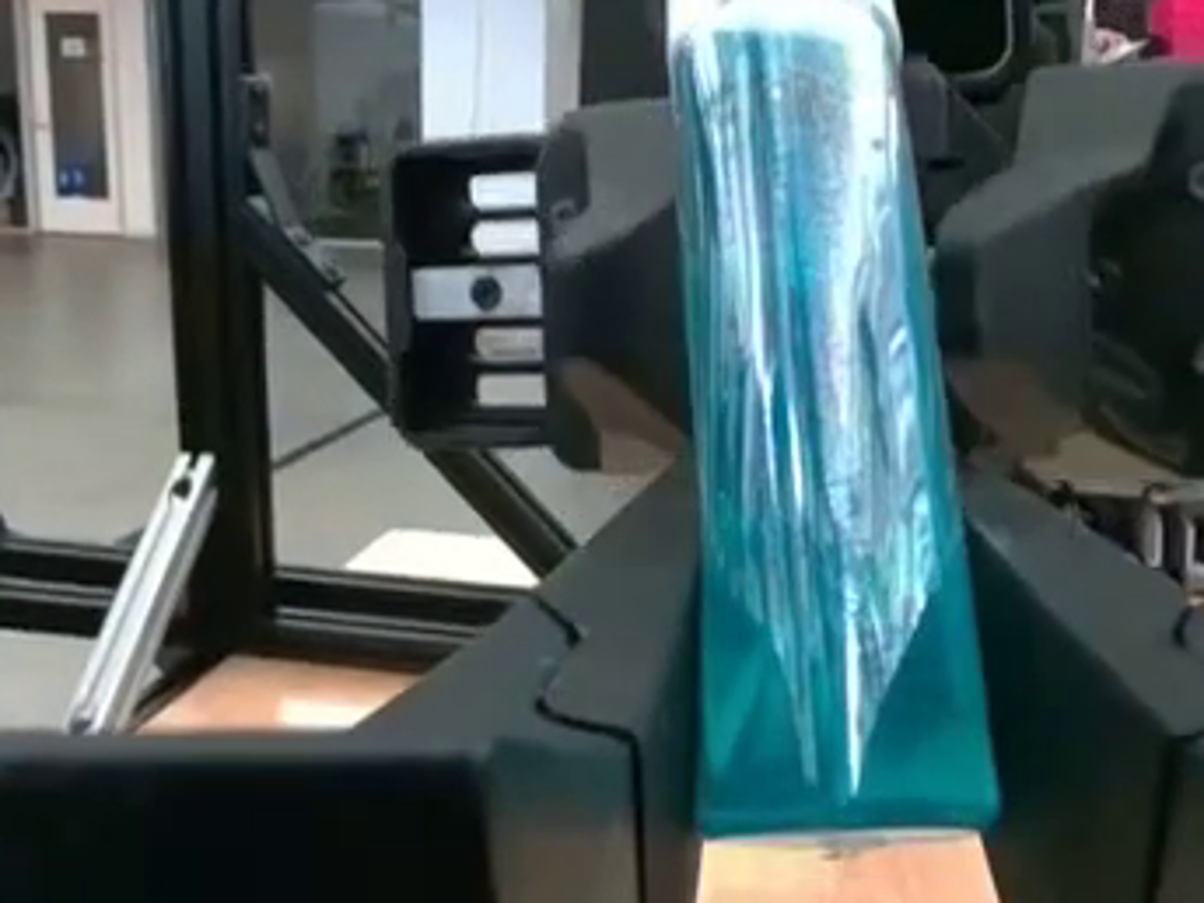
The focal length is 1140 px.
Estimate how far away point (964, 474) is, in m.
0.098
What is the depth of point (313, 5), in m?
4.793
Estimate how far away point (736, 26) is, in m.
0.098
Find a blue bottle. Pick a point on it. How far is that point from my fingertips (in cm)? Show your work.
Where the fingertips would meet: pixel (819, 500), depth ≈ 10.9 cm
Blue bottle: pixel (848, 722), depth ≈ 7.4 cm
Forward = object depth − fingertip depth = 7.4 − 10.9 = -3.5 cm
Right of the fingertips ≈ -0.1 cm
Down from the fingertips ≈ 0.9 cm
Total distance = √(forward² + right² + down²) = √((-3.5)² + (-0.1)² + 0.9²) = 3.6 cm
